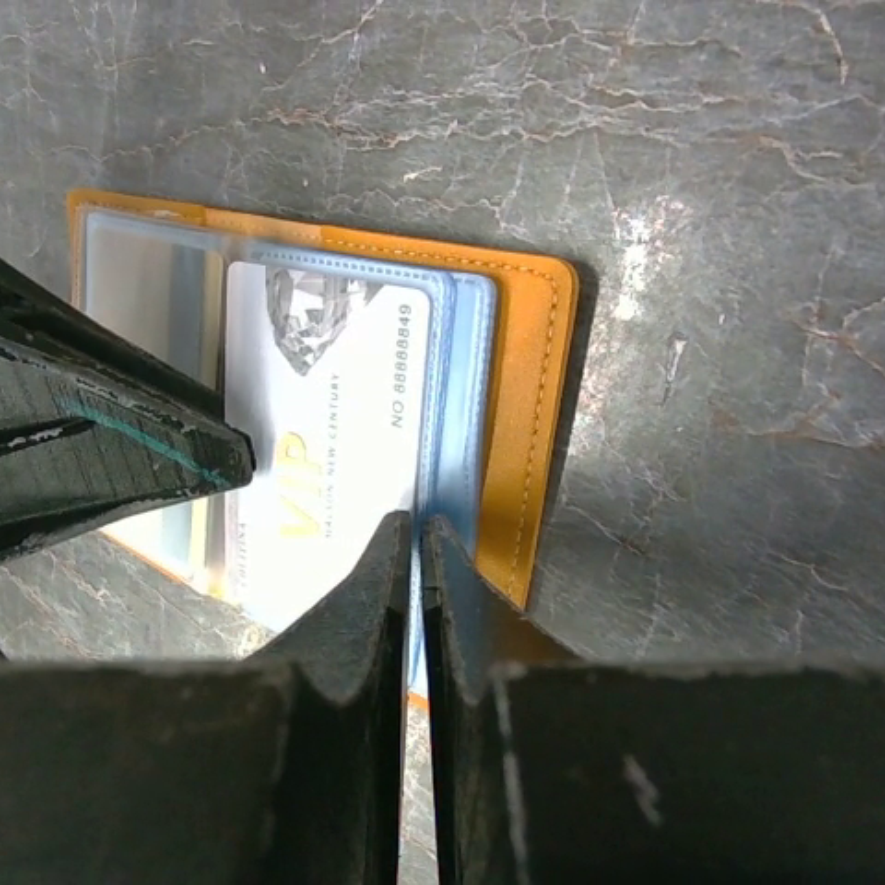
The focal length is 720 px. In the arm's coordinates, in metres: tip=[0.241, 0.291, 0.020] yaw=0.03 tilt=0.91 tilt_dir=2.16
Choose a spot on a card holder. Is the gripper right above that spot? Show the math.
Card holder: at (535, 415)
Where the gripper would land: (443, 518)
Error right in the image ≈ 0.025 m
Error up in the image ≈ 0.024 m
Image right, in the arm's axes = (cos(yaw), sin(yaw)) = (cos(0.03), sin(0.03)) = (1.000, 0.030)
Image up, in the arm's axes = (-sin(yaw), cos(yaw)) = (-0.030, 1.000)
Move = error right * image right + error up * image up = 0.025 * (1.000, 0.030) + 0.024 * (-0.030, 1.000) = (0.024, 0.025) m
New position = tip + move = (0.241, 0.291) + (0.024, 0.025) = (0.265, 0.316) m
Distance to move = sqrt(0.024^2 + 0.025^2) = 0.035 m
Lined up (within 0.02 m)? 0.035 >= 0.02, so no
